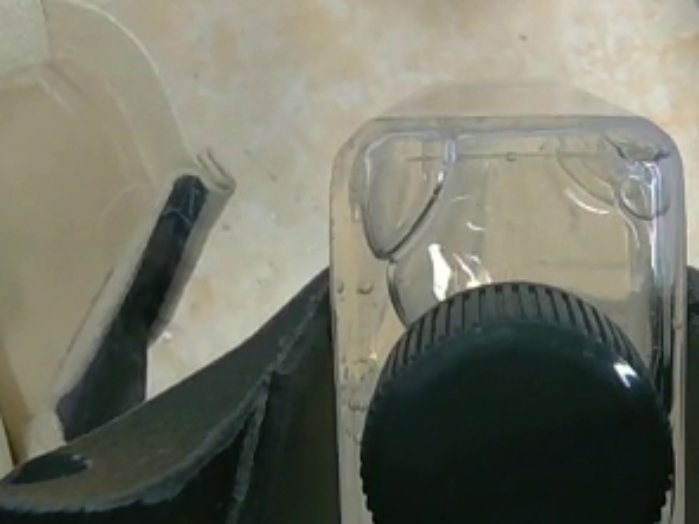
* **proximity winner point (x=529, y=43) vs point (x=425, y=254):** Point (x=425, y=254)
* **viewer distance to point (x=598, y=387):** 10.3 centimetres
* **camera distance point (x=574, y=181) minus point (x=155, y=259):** -11.2 centimetres
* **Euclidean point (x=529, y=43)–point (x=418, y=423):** 52.9 centimetres
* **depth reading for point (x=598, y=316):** 11.0 centimetres
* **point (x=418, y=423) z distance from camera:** 10.7 centimetres
